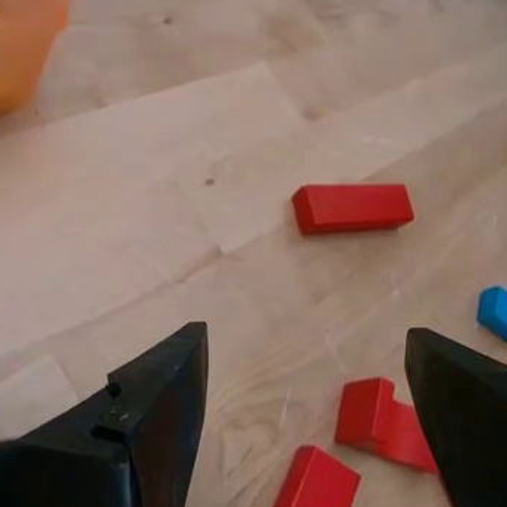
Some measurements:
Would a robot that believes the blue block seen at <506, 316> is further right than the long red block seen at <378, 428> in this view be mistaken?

no

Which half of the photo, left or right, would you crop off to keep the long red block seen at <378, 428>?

left

